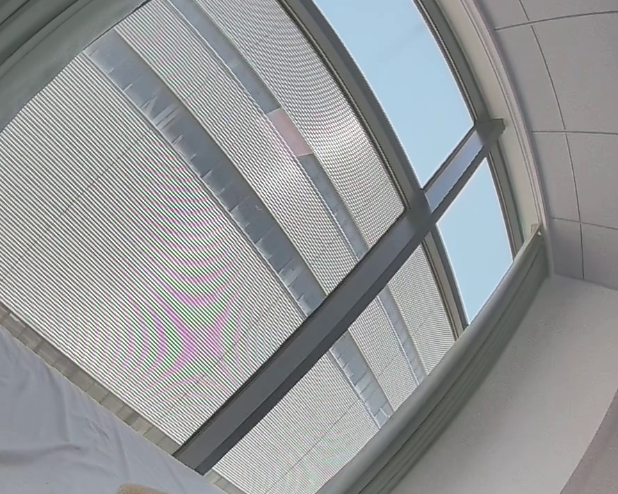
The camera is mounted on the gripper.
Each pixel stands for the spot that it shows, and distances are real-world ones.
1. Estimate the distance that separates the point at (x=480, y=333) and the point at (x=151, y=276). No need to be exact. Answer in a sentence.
The direct distance between the point at (x=480, y=333) and the point at (x=151, y=276) works out to 1.90 m.
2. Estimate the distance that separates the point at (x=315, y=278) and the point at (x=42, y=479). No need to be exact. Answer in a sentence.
The direct distance between the point at (x=315, y=278) and the point at (x=42, y=479) works out to 1.37 m.
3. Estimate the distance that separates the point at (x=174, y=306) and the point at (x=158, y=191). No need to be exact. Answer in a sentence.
The direct distance between the point at (x=174, y=306) and the point at (x=158, y=191) works out to 0.42 m.
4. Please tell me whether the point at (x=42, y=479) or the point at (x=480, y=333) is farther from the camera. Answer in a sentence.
Between the point at (x=42, y=479) and the point at (x=480, y=333), the greater distance from the camera belongs to the point at (x=480, y=333).
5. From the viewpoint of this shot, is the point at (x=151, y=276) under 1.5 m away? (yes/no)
yes
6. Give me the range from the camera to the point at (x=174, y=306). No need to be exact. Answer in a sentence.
From the viewpoint of this photo, the point at (x=174, y=306) is 1.24 m away.
